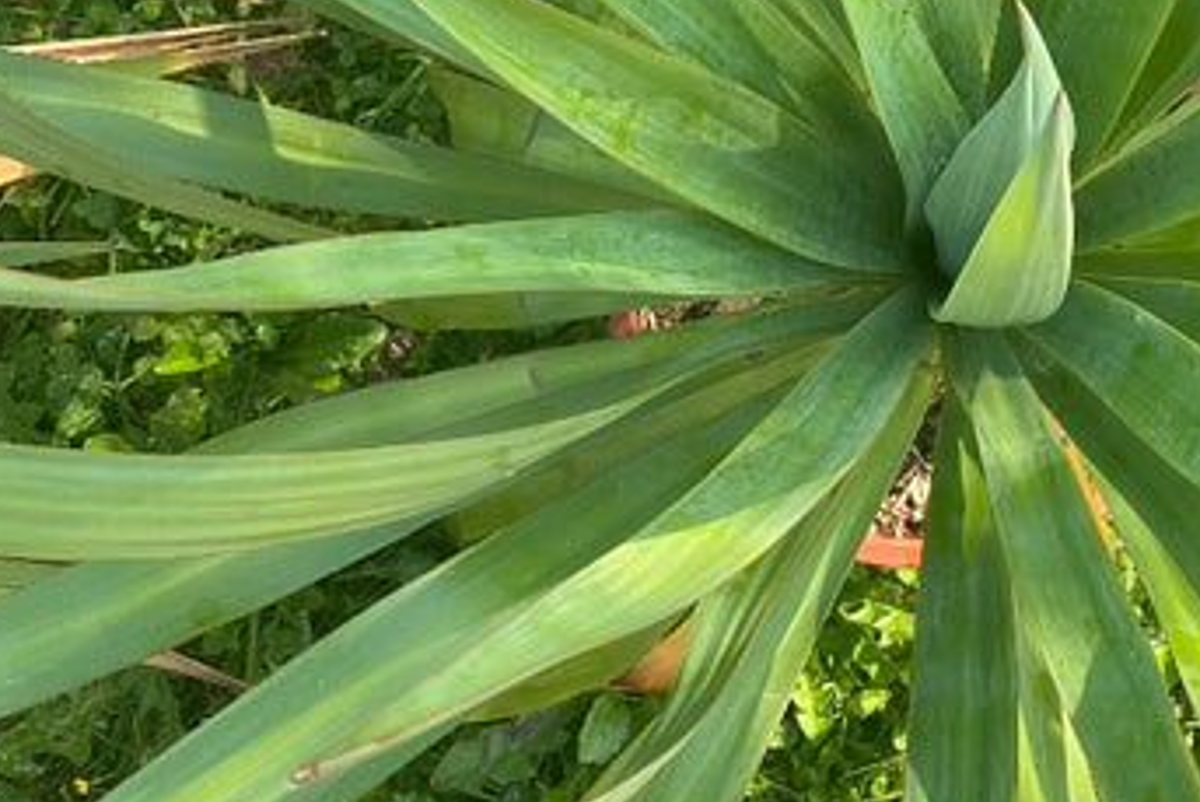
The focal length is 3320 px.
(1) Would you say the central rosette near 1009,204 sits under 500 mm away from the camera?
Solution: no
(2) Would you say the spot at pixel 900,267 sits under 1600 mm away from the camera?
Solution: yes
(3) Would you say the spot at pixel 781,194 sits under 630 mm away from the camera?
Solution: no
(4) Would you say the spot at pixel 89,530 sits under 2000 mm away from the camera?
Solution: yes
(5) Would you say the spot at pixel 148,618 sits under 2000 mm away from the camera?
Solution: yes
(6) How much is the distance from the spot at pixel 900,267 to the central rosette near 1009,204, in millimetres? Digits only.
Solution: 208
